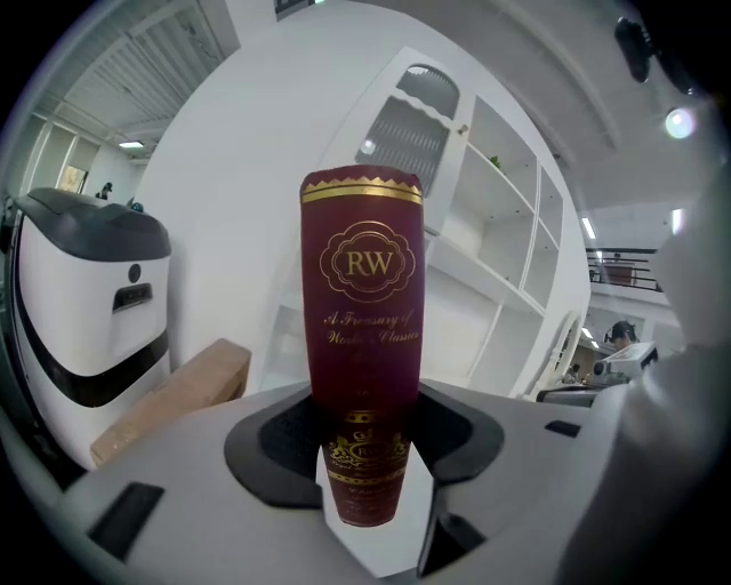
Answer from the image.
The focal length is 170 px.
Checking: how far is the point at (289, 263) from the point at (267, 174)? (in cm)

52.2 cm

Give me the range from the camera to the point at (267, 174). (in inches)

21.4 in

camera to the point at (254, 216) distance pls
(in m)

0.562 m

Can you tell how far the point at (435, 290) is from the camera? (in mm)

713 mm

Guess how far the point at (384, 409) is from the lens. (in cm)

7.1 cm

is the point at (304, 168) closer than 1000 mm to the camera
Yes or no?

Yes

